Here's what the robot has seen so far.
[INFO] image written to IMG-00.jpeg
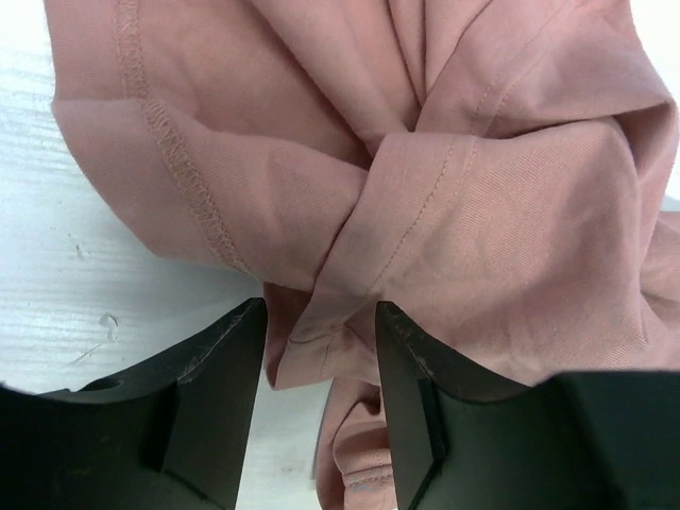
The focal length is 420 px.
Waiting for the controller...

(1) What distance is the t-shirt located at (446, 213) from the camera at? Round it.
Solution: About 5 inches.
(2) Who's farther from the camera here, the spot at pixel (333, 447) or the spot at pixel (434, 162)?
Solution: The spot at pixel (333, 447).
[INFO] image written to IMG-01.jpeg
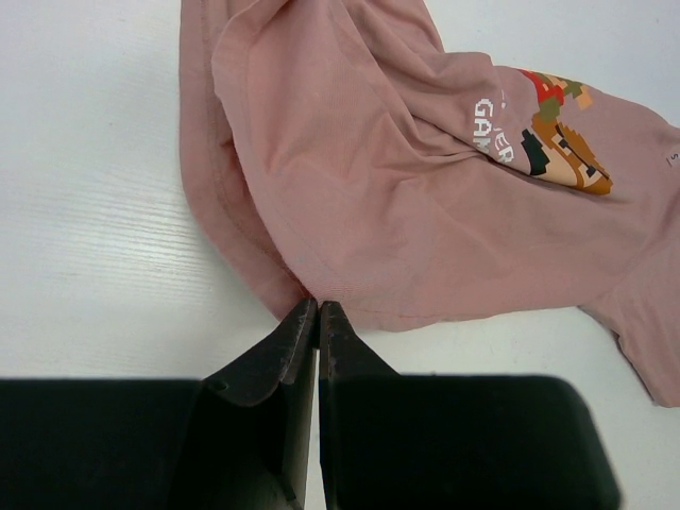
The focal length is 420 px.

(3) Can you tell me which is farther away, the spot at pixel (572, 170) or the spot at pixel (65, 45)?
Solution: The spot at pixel (572, 170).
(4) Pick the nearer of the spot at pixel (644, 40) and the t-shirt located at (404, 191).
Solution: The t-shirt located at (404, 191).
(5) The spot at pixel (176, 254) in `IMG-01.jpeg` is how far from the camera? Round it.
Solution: About 11 inches.
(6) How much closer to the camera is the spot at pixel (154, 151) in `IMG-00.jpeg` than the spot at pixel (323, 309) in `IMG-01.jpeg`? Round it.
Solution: 1 inch.
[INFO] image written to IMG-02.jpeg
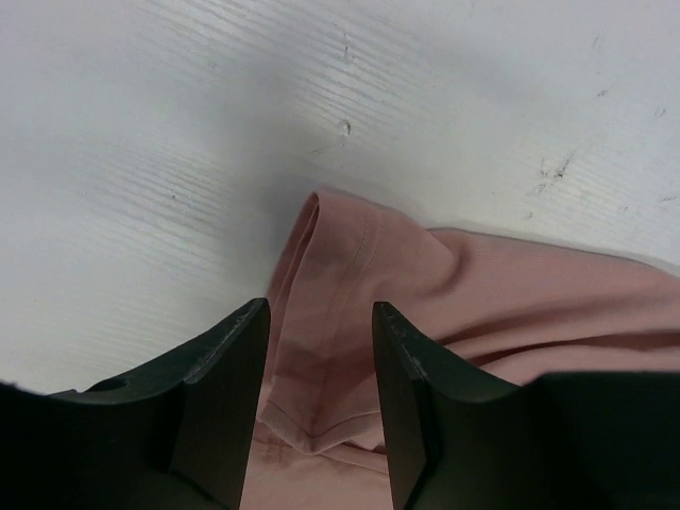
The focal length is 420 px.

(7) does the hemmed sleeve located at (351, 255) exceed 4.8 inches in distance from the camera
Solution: Yes.
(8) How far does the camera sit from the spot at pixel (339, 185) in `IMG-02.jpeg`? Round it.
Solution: About 7 inches.
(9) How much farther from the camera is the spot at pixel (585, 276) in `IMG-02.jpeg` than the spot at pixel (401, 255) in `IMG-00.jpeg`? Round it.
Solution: 3 inches.
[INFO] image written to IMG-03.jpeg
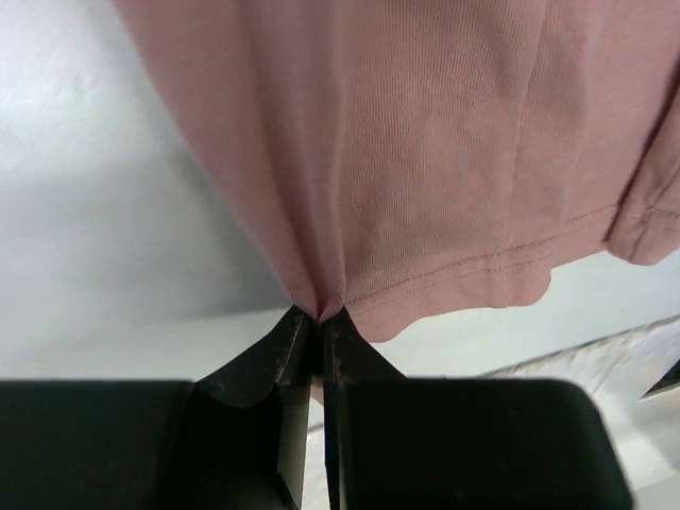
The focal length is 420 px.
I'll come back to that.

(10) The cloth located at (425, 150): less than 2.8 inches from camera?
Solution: No.
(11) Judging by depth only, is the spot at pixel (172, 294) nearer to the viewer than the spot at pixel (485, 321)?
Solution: Yes.
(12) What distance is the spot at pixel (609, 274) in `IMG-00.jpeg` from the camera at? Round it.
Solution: About 5 inches.
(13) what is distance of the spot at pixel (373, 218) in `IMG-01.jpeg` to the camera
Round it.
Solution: About 11 inches.
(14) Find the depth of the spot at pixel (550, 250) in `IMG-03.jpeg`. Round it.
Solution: About 6 inches.
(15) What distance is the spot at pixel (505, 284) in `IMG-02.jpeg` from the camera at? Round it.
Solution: About 8 inches.
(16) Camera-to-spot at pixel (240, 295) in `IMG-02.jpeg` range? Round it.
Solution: About 7 inches.
